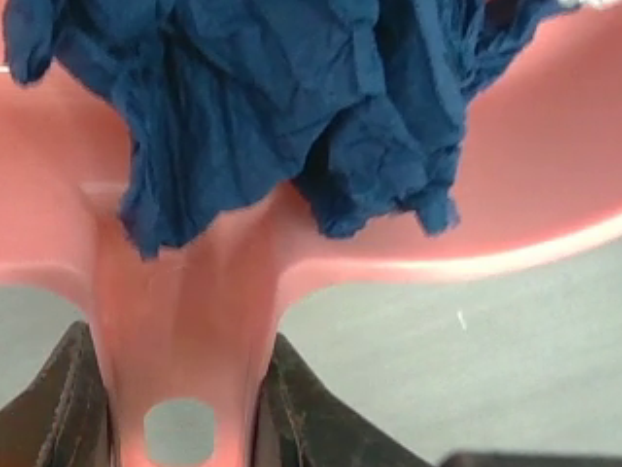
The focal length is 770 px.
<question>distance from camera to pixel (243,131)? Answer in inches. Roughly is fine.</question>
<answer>About 3 in.</answer>
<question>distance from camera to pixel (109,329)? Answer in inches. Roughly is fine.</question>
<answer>About 4 in.</answer>
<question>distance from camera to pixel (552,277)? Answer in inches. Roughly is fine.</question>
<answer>About 16 in.</answer>
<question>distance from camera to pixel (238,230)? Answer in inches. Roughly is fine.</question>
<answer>About 4 in.</answer>
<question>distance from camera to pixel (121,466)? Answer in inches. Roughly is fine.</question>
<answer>About 5 in.</answer>
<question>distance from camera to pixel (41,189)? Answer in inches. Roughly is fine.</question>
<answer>About 4 in.</answer>
